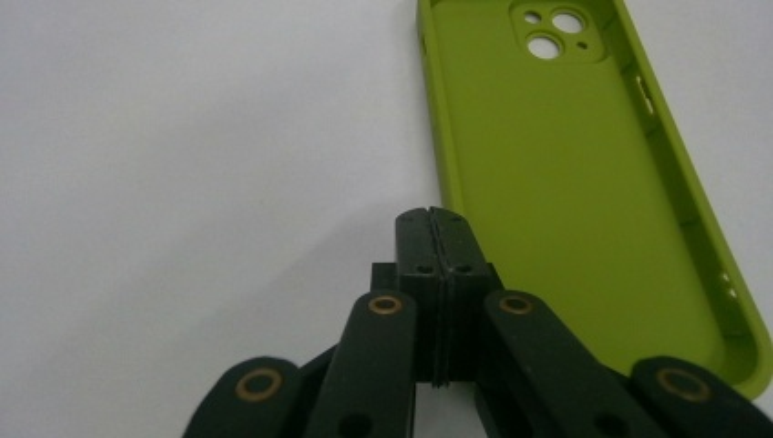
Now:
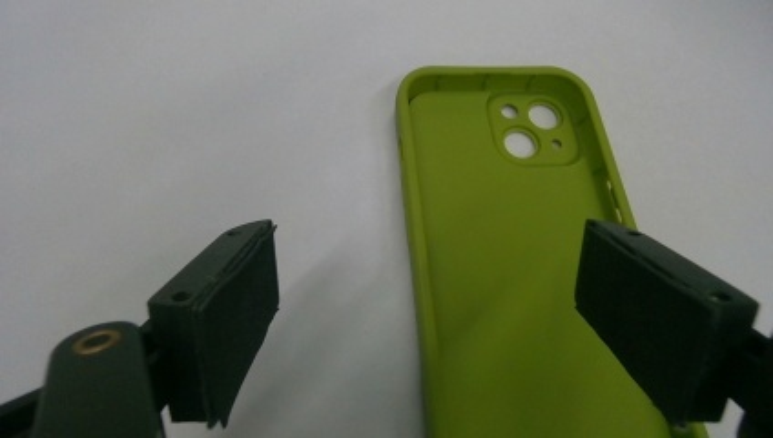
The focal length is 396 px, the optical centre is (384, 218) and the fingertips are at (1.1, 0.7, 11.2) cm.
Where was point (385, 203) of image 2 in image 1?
[408, 99]
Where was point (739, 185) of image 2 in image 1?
out of view
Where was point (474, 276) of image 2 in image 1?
[501, 163]
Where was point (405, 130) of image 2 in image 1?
[428, 28]
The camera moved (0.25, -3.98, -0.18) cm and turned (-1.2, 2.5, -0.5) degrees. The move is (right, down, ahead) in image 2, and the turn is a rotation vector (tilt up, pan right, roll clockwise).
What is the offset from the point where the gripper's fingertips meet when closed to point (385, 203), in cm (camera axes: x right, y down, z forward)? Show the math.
In image 1: (408, 99)
Lens distortion: small
Corrected for the turn = (408, 99) rotated by (1.2, -2.5, 0.5) degrees = (392, 90)
Shift in y = 90 - 203 = -113 px
Pixels from centre = 90 - 218 = -128 px
Depth = (focal length * move down - pixels from centre * move ahead) / shift = (396 * (-3.98) - (-128) * (-0.18)) / (-113) = (-1576.08 - 23.04) / (-113) = -1599.12 / (-113) = 14.2 cm
Right of the camera = (x - centre x) * depth / focal length = (385 - 384) * 14.2 / 396 = 0.0 cm
Down from the camera = (y - centre y) * depth / focal length = (203 - 218) * 14.2 / 396 = -0.5 cm
Offset = (right, down, depth) - fingertips = (0.0, -0.5, 14.2) - (1.1, 0.7, 11.2) = (-1.1, -1.2, 3.0) cm
Between the fingers? no
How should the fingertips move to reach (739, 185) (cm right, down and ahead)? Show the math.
In image 1: out of view, so can't triangulate
Depth by eye ≈ 15.5 cm
Right of the camera = (x - centre x) * depth / focal length = (739 - 384) * 15.5 / 396 = 13.9 cm
Down from the camera = (y - centre y) * depth / focal length = (185 - 218) * 15.5 / 396 = -1.3 cm
Offset = (right, down, depth) - fingertips = (13.9, -1.3, 15.5) - (1.1, 0.7, 11.2) = (12.8, -2.0, 4.3) cm
Between the fingers? no
